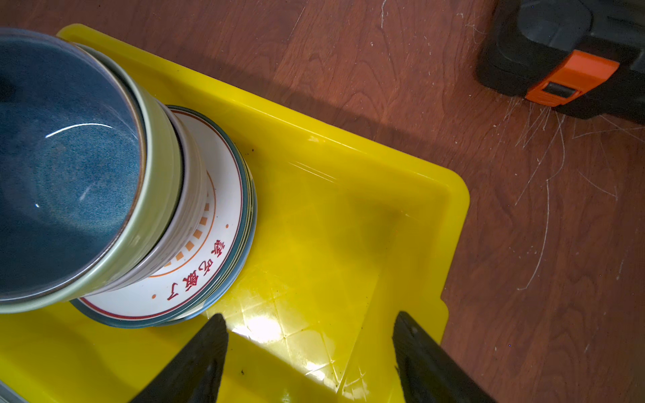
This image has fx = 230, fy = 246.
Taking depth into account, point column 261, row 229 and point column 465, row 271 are 218mm apart.
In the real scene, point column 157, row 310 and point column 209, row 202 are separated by 99mm, point to point.
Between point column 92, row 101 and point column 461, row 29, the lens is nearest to point column 92, row 101.
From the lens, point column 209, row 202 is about 227mm away.
